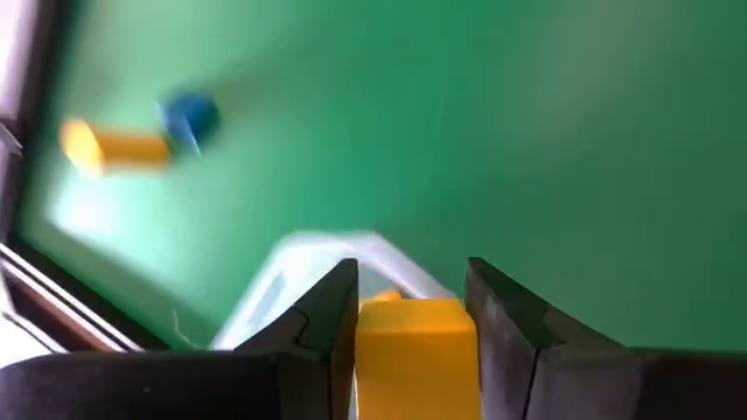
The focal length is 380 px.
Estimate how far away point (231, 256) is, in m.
0.30
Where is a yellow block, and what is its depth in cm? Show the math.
Position in the image: (416, 345)
Edge pixels: (355, 358), (477, 358)
Size in pixels = 477 - 355 = 122 px
Actual size ≈ 2.8 cm
Distance from the camera = focal length * actual size / size in pixels = 380 * 2.8 / 122 = 8.7 cm
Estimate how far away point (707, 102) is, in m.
0.20
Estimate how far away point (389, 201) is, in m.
0.26
